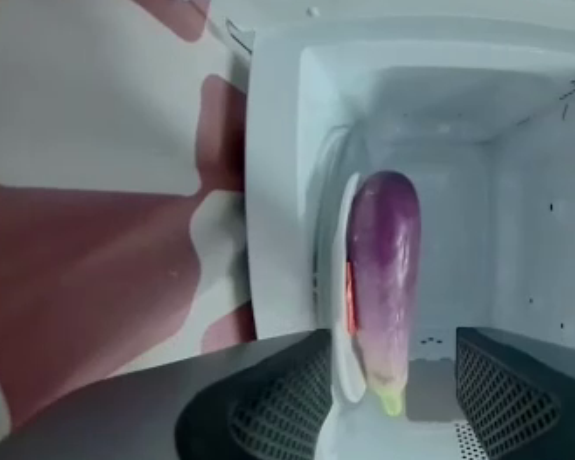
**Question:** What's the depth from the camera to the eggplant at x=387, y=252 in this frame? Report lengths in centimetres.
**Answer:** 14.1 cm

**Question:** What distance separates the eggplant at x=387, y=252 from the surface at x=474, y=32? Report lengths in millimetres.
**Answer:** 125 mm

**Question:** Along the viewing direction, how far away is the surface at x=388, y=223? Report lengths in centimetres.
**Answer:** 13.8 cm

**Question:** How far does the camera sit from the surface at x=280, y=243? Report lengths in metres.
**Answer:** 0.141 m

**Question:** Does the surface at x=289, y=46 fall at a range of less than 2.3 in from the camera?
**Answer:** Nope

